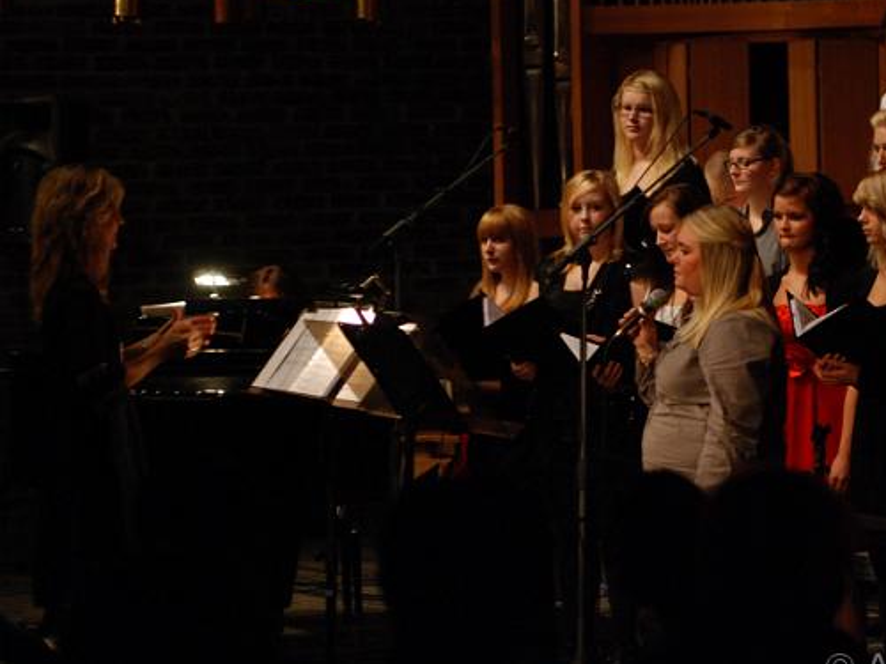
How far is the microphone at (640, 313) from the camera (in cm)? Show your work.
Edge pixels: (612, 340), (667, 289)
Real size across the line of sight ≈ 18.7 cm
Size in the image = sqrt((667 - 612)^2 + (340 - 289)^2) = 75 px
Focal length ≈ 4350 px
Distance from the camera = focal length * real size / size in the image = 4350 * 18.7 / 75 = 1084.6 cm
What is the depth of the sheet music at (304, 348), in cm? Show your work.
Edge pixels: (251, 388), (353, 309)
Real size across the line of sight ≈ 34.4 cm
Size in the image = sqrt((353 - 251)^2 + (388 - 309)^2) = 129 px
Distance from the camera = focal length * real size / size in the image = 4350 * 34.4 / 129 = 1160.0 cm
